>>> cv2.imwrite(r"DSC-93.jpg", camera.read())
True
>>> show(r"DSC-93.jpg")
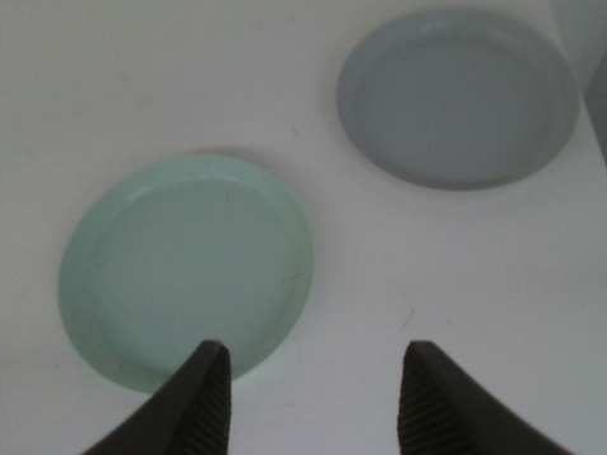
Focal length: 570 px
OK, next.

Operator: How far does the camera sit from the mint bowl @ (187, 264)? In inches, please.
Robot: Approximately 16.7 in.
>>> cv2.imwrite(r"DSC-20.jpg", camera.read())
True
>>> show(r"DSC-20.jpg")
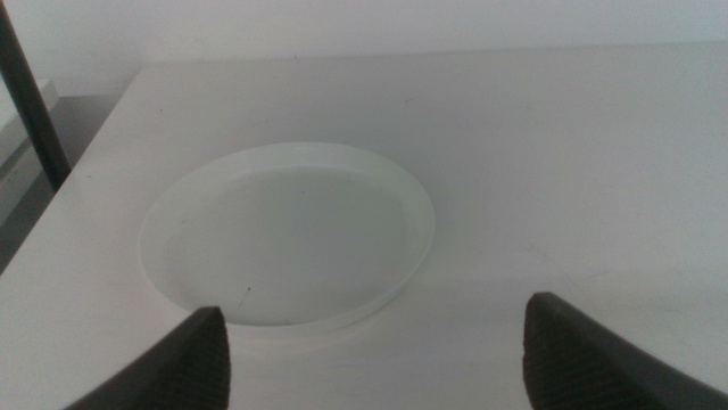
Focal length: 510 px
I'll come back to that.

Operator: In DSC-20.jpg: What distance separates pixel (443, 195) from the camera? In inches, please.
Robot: Approximately 15.1 in.
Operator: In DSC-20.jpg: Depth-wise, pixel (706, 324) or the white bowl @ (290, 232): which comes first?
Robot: Pixel (706, 324).
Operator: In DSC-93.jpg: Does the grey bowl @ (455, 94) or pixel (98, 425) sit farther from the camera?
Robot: The grey bowl @ (455, 94).
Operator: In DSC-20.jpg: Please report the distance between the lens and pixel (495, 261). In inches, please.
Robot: Approximately 12.8 in.
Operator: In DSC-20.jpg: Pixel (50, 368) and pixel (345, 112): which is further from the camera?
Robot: Pixel (345, 112).
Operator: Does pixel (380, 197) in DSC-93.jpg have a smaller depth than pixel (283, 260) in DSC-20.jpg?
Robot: Nope.
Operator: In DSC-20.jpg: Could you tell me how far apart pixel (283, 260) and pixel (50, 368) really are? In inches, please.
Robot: Approximately 5.3 in.
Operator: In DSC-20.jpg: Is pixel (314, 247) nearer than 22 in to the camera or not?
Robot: Yep.
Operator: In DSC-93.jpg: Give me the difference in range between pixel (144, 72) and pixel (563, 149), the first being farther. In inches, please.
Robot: Approximately 2.7 in.
